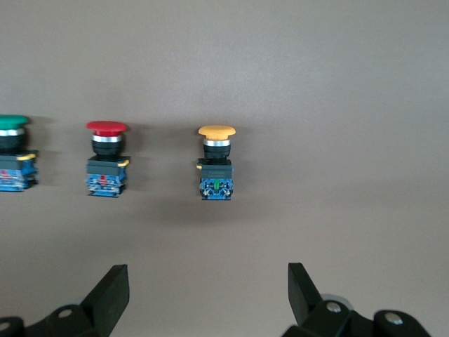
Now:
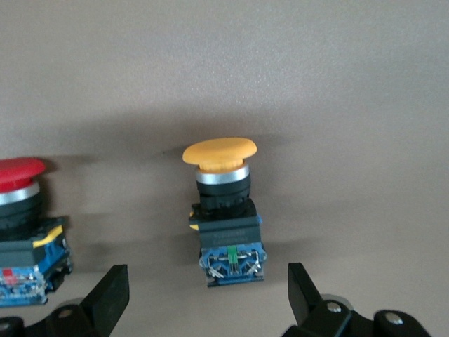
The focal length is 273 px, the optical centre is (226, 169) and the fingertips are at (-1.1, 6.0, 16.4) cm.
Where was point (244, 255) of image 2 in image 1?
[222, 185]
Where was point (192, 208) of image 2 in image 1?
[198, 159]
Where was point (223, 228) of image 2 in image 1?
[214, 169]
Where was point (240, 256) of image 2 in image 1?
[220, 185]
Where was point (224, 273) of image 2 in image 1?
[211, 193]
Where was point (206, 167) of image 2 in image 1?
[209, 137]
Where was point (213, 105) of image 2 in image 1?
[216, 108]
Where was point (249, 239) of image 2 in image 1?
[226, 176]
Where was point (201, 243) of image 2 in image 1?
[202, 175]
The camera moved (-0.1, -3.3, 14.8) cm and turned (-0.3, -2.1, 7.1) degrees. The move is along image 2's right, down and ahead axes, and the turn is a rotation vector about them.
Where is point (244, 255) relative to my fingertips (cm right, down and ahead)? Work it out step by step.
Match in image 1: (222, 185)
Lens distortion: small
With the camera's turn undone = (222, 185) rotated by (0.3, 2.1, -7.1) degrees = (234, 183)
Parallax in y = 183 - 255 = -72 px
Pixels from centre = 183 - 169 = 14 px
Depth = (focal length · move down - pixels from centre · move ahead) / parallax = (273 · (-3.3) - 14 · 14.8) / (-72) = (-900.9 - 207.2) / (-72) = -1108.1 / (-72) = 15.4 cm
Right of the camera = (x - centre x) · depth / focal length = (244 - 226) · 15.4 / 273 = 1.0 cm
Down from the camera = (y - centre y) · depth / focal length = (255 - 169) · 15.4 / 273 = 4.9 cm
From the fingertips = (right, down, depth) - fingertips = (1.0, 4.9, 15.4) - (-1.1, 6.0, 16.4) = (2.1, -1.1, -1.0) cm
Would closing now pinch that exact spot? maybe
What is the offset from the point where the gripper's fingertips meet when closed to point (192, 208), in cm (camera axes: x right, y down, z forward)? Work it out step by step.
Match in image 1: (198, 159)
Lens distortion: small
With the camera's turn undone = (198, 159) rotated by (0.3, 2.1, -7.1) degrees = (207, 161)
Parallax in y = 161 - 208 = -47 px
Pixels from centre = 161 - 169 = -8 px
Depth = (focal length · move down - pixels from centre · move ahead) / parallax = (273 · (-3.3) - (-8) · 14.8) / (-47) = (-900.9 - (-118.4)) / (-47) = -782.5 / (-47) = 16.6 cm
Right of the camera = (x - centre x) · depth / focal length = (192 - 226) · 16.6 / 273 = -2.1 cm
Down from the camera = (y - centre y) · depth / focal length = (208 - 169) · 16.6 / 273 = 2.4 cm
From the fingertips = (right, down, depth) - fingertips = (-2.1, 2.4, 16.6) - (-1.1, 6.0, 16.4) = (-1.0, -3.6, 0.2) cm
Would closing now pinch that exact spot? no
